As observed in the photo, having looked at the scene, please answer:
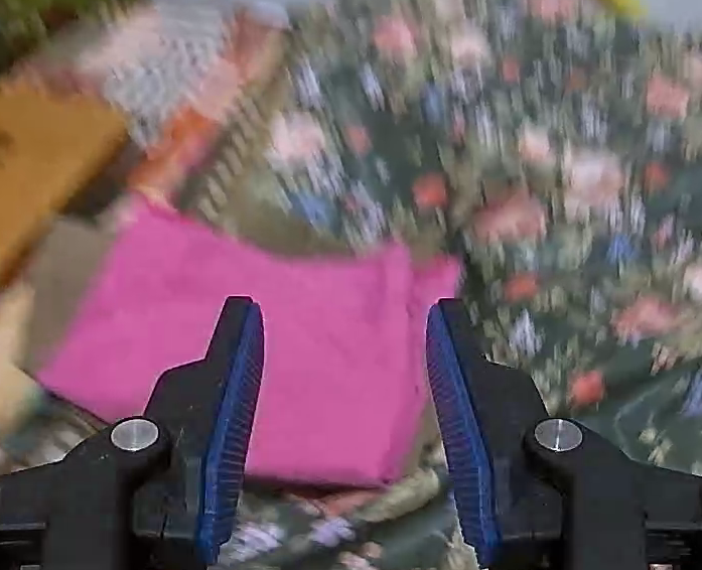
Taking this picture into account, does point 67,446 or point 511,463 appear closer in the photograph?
point 511,463

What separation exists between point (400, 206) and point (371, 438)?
0.824 ft

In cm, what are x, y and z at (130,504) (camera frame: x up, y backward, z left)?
(-2.8, -7.0, 2.6)

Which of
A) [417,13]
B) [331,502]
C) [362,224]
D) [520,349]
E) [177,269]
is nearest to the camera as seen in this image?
[331,502]

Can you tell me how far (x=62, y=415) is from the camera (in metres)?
0.39

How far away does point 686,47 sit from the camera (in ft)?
1.80

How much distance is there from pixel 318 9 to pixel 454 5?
0.556ft

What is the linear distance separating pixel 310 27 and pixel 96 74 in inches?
14.28

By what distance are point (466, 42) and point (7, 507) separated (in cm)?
56.6

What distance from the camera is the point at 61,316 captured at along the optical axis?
0.43m

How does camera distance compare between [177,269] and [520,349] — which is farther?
[177,269]

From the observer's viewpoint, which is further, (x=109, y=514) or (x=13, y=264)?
(x=13, y=264)

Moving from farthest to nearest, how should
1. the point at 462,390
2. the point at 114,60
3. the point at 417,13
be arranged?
the point at 114,60
the point at 417,13
the point at 462,390

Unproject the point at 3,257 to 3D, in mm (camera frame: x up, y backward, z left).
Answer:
(14, -536, 336)

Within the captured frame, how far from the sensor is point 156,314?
1.336ft

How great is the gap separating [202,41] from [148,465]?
888mm

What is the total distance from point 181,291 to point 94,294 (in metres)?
0.07

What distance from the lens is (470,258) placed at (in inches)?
18.27

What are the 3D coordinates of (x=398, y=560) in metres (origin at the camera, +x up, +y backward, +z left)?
(-0.137, -0.285, -0.023)

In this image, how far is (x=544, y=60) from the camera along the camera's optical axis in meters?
0.53

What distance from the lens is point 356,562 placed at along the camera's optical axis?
28.8cm

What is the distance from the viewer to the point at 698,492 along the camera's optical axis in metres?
0.07

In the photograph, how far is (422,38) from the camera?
560 millimetres
